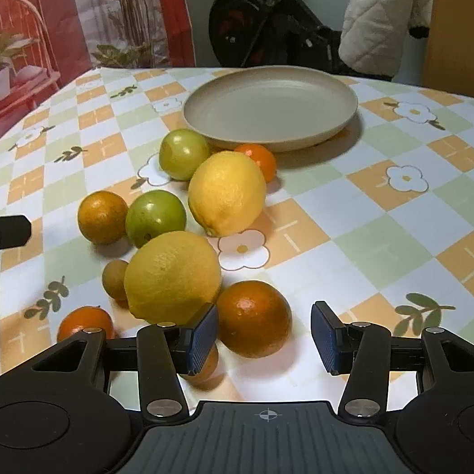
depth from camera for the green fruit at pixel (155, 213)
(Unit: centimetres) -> 22.6 centimetres.
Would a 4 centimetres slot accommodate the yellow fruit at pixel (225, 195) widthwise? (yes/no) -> No.
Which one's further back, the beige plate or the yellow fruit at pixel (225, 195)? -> The beige plate.
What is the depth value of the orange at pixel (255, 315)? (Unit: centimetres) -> 16.5 centimetres.
